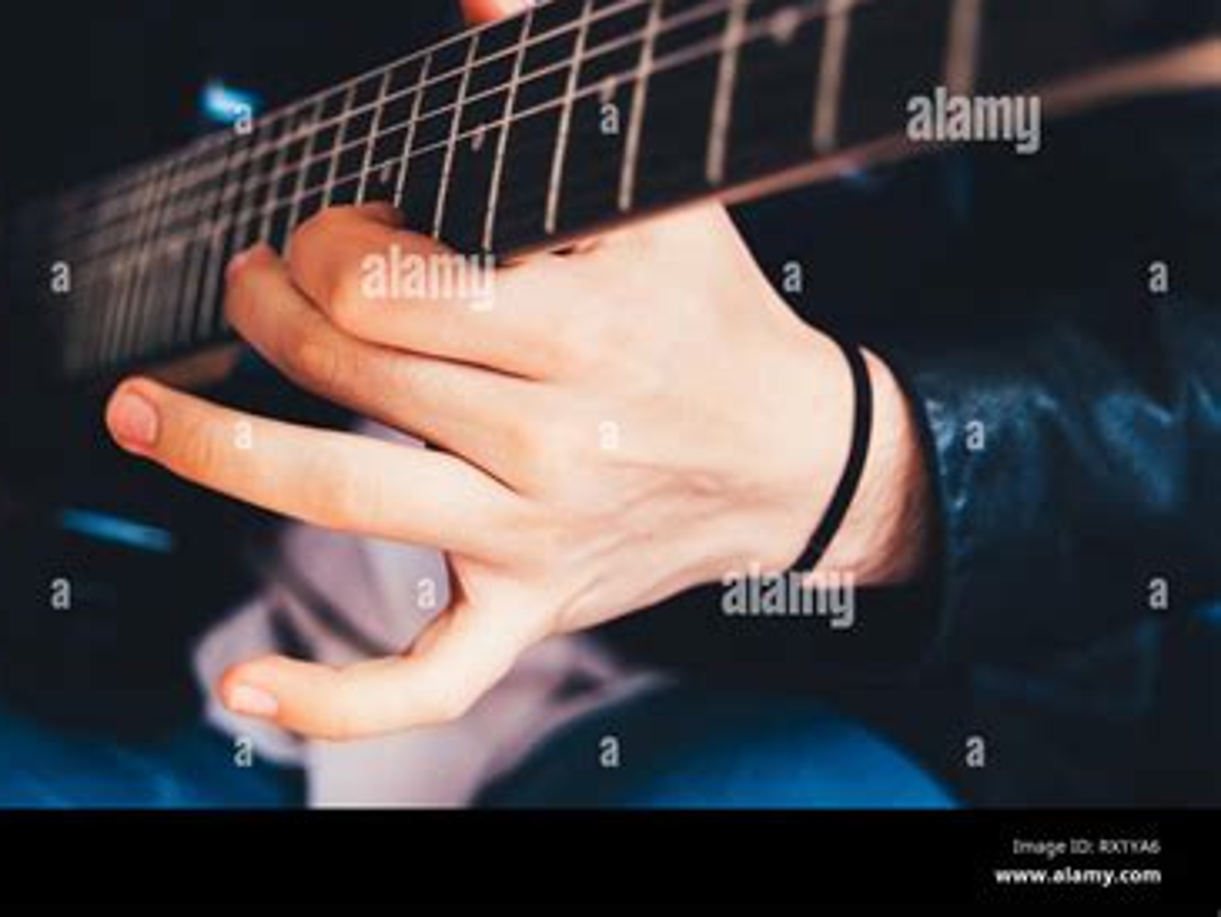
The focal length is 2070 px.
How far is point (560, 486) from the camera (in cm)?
42.6
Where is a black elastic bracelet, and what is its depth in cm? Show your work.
Location: (851, 460)
Opposite edges: (807, 570), (861, 349)
Apparent size = sqrt((861 - 807)^2 + (570 - 349)^2) = 228 px
Physical size ≈ 5.0 cm
Distance from the camera = focal length * physical size / apparent size = 2070 * 5.0 / 228 = 45.4 cm
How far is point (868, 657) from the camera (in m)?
0.486
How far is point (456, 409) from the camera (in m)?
0.422
